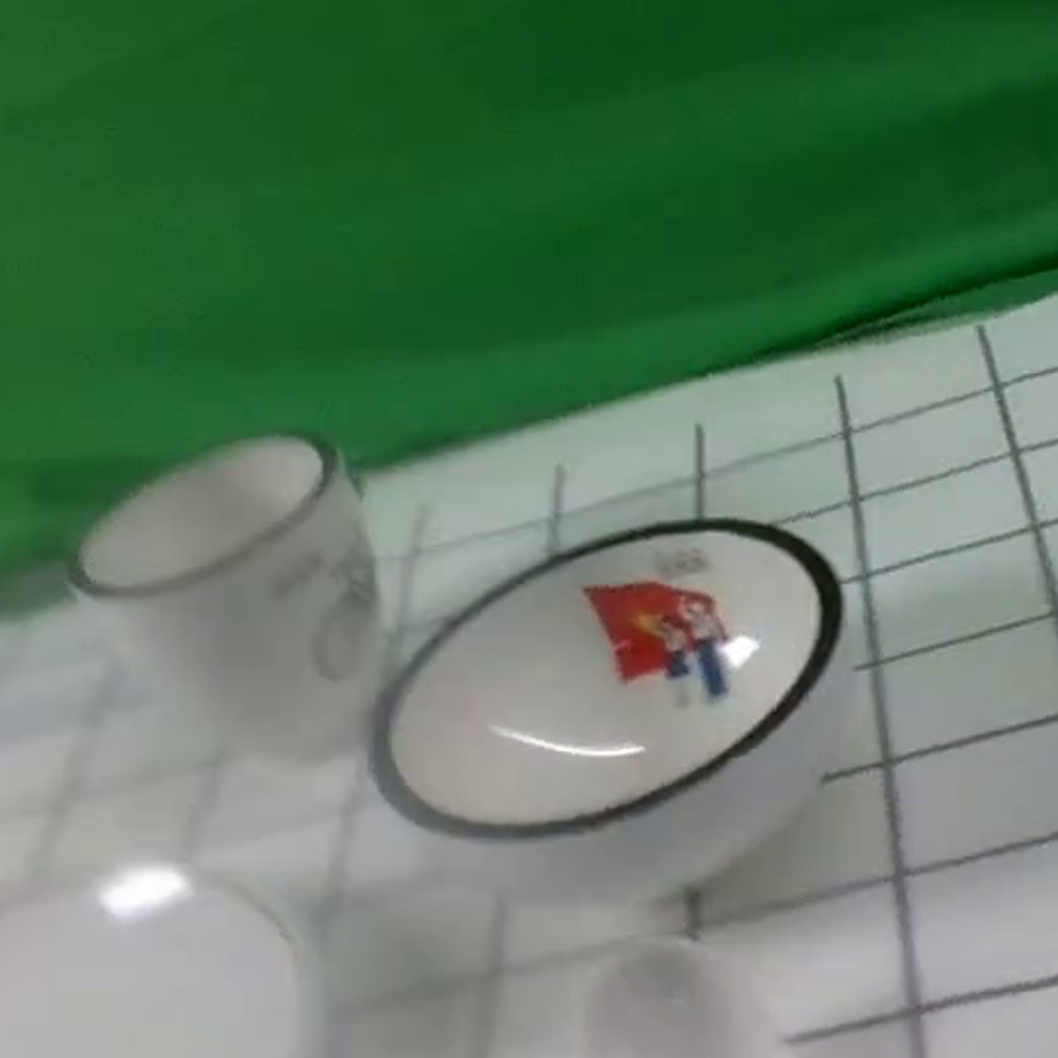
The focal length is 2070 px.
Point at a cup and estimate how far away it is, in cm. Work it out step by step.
Position in the image: (227, 557)
Edge pixels: (194, 459), (266, 753)
Size in pixels = √((266 − 194)² + (753 − 459)²) = 303 px
Physical size ≈ 8.5 cm
Depth = focal length × physical size / size in pixels = 2070 × 8.5 / 303 = 58.1 cm
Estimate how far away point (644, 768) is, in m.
0.505
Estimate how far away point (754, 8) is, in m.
0.659
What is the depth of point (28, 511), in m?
0.734
